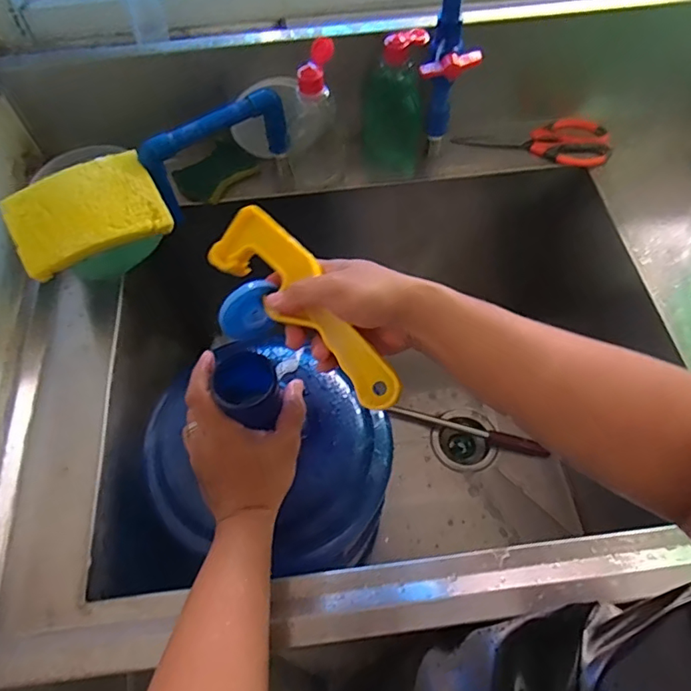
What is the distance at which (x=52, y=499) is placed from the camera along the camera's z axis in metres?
0.491

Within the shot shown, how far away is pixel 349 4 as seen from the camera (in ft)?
2.147

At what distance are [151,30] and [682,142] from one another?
0.744m

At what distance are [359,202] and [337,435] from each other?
85.0 cm

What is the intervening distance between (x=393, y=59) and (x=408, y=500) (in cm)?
64.4

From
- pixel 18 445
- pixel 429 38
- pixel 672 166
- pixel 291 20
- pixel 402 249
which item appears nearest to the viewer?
pixel 18 445

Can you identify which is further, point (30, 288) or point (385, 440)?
point (30, 288)

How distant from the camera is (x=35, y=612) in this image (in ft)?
1.451

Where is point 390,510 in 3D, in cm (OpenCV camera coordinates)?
(7.4, 27.1, 86.8)

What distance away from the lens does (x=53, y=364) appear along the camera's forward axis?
1.864 feet

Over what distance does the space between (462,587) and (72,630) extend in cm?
32.2

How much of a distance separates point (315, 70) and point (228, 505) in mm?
448

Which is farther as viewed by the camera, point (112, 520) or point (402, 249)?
point (402, 249)

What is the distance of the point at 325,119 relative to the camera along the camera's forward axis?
0.604m

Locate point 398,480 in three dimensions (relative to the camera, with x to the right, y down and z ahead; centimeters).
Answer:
(8.9, 22.8, 88.7)

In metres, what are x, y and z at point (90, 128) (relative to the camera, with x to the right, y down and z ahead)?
(-0.385, -0.329, 0.798)

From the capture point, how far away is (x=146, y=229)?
21.83 inches

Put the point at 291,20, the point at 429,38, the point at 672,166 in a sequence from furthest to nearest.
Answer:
the point at 672,166
the point at 291,20
the point at 429,38

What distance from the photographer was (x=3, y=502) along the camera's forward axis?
19.19 inches

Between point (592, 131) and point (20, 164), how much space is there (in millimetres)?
760

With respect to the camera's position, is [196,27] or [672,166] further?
[672,166]

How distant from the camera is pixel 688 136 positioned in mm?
767

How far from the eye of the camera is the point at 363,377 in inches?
15.63
